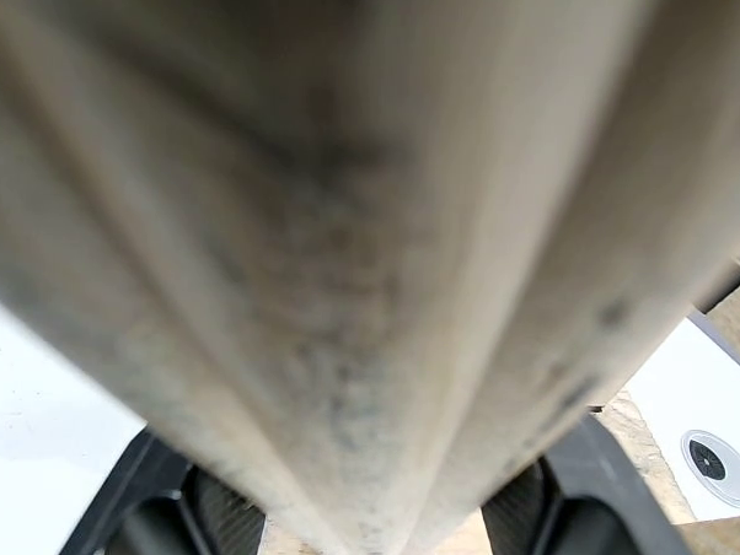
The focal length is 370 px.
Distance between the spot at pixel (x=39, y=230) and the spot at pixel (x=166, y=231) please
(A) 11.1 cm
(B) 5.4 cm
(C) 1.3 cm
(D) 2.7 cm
(C)

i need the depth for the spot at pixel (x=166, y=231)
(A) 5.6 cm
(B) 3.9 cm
(B)

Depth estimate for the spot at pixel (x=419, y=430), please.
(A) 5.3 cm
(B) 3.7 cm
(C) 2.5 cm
(A)

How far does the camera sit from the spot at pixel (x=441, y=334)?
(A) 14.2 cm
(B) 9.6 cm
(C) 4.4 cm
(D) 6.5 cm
(C)

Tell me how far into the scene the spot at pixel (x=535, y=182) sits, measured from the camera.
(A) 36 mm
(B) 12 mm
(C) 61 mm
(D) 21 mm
(A)

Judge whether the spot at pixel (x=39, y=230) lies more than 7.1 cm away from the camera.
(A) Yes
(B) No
(B)

